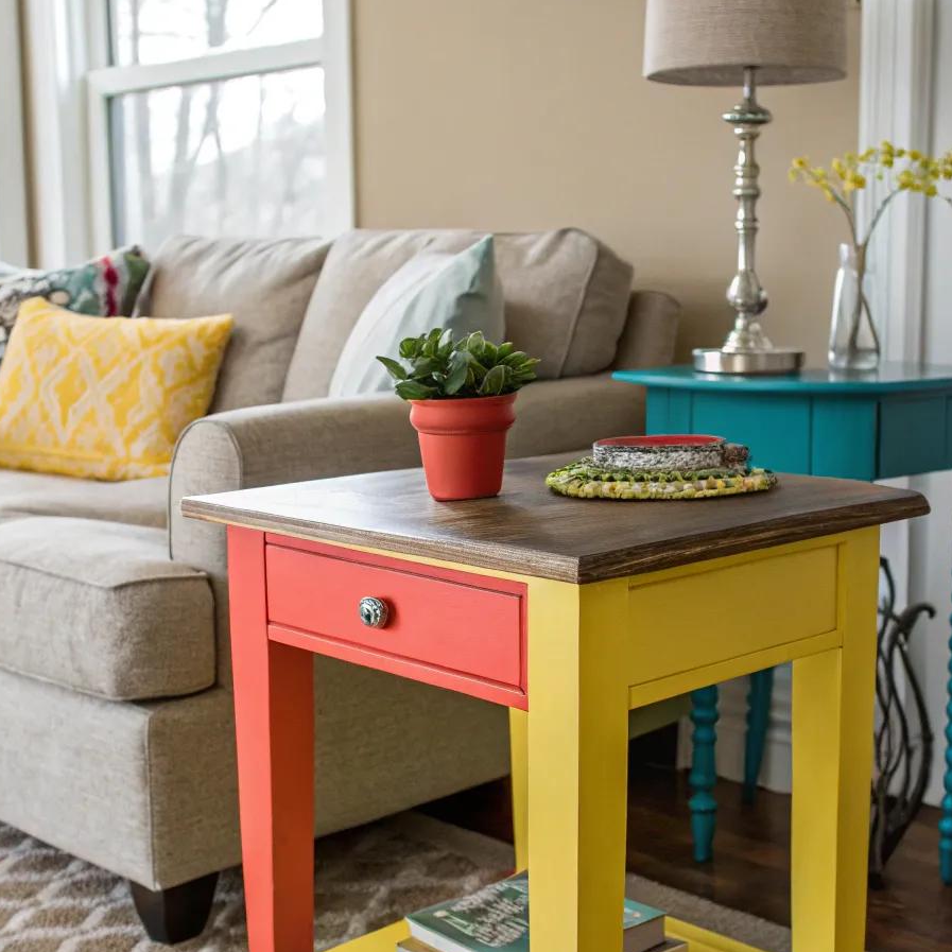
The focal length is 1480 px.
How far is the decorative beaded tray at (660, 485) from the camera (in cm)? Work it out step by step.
Endpoints: (546, 477), (775, 488)
Real size ≈ 21.4 cm
Size in pixels = √((775 - 546)² + (488 - 477)²) = 229 px
Distance from the camera = focal length × real size / size in pixels = 1480 × 21.4 / 229 = 138.3 cm
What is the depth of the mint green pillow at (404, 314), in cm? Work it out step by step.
Endpoints: (331, 380), (503, 299)
Real size ≈ 29.3 cm
Size in pixels = √((503 - 331)² + (380 - 299)²) = 190 px
Distance from the camera = focal length × real size / size in pixels = 1480 × 29.3 / 190 = 228.2 cm
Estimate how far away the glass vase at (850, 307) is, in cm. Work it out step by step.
Endpoints: (854, 245), (854, 371)
Real size ≈ 18.5 cm
Size in pixels = 371 - 245 = 126 px
Distance from the camera = focal length × real size / size in pixels = 1480 × 18.5 / 126 = 217.3 cm
